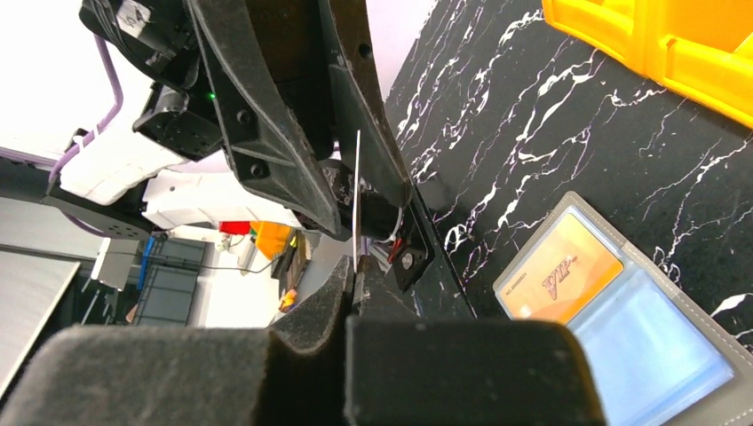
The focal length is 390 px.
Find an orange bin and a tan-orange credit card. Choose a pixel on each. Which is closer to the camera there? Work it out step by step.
Orange bin: at (681, 40), depth: about 19.3 cm
Tan-orange credit card: at (571, 266), depth: about 25.8 cm
Compare the depths: 19.3 < 25.8
Closer to the camera: orange bin
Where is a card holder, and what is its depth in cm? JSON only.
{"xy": [670, 364], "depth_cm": 18.8}
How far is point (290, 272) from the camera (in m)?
0.98
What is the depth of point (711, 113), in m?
0.22
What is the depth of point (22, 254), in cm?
240.0
